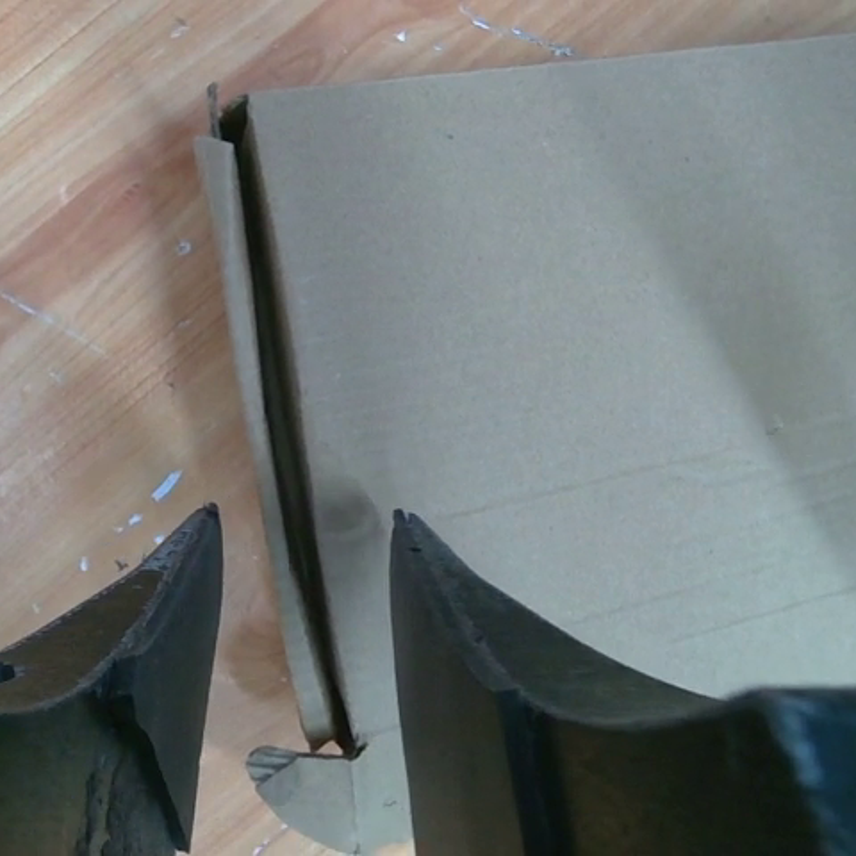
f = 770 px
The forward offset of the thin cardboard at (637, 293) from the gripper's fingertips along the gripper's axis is 4.8 cm.
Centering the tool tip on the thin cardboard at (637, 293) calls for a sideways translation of 7.1 cm right.
